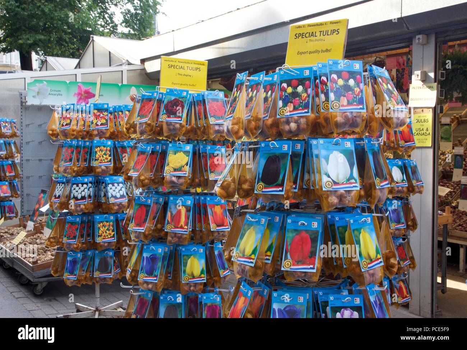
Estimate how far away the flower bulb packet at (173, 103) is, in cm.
386.5
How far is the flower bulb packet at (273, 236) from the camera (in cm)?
252.9
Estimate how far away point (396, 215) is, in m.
4.129
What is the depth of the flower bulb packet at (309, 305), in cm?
245.9
